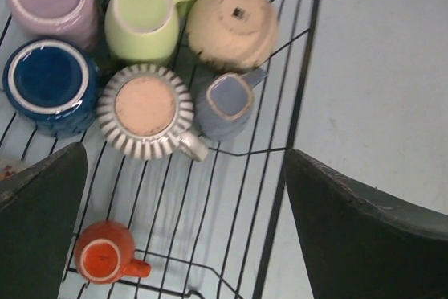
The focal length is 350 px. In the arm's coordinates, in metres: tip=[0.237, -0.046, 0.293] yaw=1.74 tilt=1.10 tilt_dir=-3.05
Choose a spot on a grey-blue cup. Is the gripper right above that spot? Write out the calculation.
Grey-blue cup: pixel (224, 104)
Spot straight below the gripper: (153, 180)
Error right in the image: about 0.061 m
Error up in the image: about 0.068 m
Image right, in the arm's axes = (cos(yaw), sin(yaw)) = (cos(1.74), sin(1.74)) = (-0.168, 0.986)
Image up, in the arm's axes = (-sin(yaw), cos(yaw)) = (-0.986, -0.168)
Move = error right * image right + error up * image up = 0.061 * (-0.168, 0.986) + 0.068 * (-0.986, -0.168) = (-0.077, 0.049) m
Target = tip + move = (0.237, -0.046) + (-0.077, 0.049) = (0.160, 0.003) m
Length of the move = sqrt((-0.077)^2 + 0.049^2) = 0.091 m
Lined up (within 0.02 m)? 0.091 >= 0.02, so no
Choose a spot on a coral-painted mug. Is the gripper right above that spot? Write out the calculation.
Coral-painted mug: pixel (106, 263)
Spot straight below the gripper: (153, 180)
Error right in the image: about -0.047 m
Error up in the image: about -0.081 m
Image right, in the arm's axes = (cos(yaw), sin(yaw)) = (cos(1.74), sin(1.74)) = (-0.168, 0.986)
Image up, in the arm's axes = (-sin(yaw), cos(yaw)) = (-0.986, -0.168)
Move = error right * image right + error up * image up = -0.047 * (-0.168, 0.986) + (-0.081) * (-0.986, -0.168) = (0.088, -0.033) m
Target = tip + move = (0.237, -0.046) + (0.088, -0.033) = (0.325, -0.079) m
Length of the move = sqrt(0.088^2 + (-0.033)^2) = 0.094 m
Lined up (within 0.02 m)? 0.094 >= 0.02, so no
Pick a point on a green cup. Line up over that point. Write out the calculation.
Green cup: pixel (141, 16)
Spot straight below the gripper: (153, 180)
Error right in the image: about -0.019 m
Error up in the image: about 0.147 m
Image right, in the arm's axes = (cos(yaw), sin(yaw)) = (cos(1.74), sin(1.74)) = (-0.168, 0.986)
Image up, in the arm's axes = (-sin(yaw), cos(yaw)) = (-0.986, -0.168)
Move = error right * image right + error up * image up = -0.019 * (-0.168, 0.986) + 0.147 * (-0.986, -0.168) = (-0.142, -0.043) m
Target = tip + move = (0.237, -0.046) + (-0.142, -0.043) = (0.095, -0.089) m
Length of the move = sqrt((-0.142)^2 + (-0.043)^2) = 0.148 m
Lined up before moving (within 0.02 m)? 0.148 >= 0.02, so no
